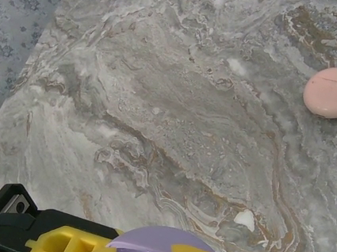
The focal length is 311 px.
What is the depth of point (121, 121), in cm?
43.7
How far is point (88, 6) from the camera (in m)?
0.58
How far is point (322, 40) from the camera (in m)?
0.33
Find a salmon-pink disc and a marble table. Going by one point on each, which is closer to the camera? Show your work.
Salmon-pink disc: at (334, 93), depth ~ 28.3 cm
Marble table: at (203, 72), depth ~ 39.2 cm
Comparison: 28.3 < 39.2
Answer: salmon-pink disc
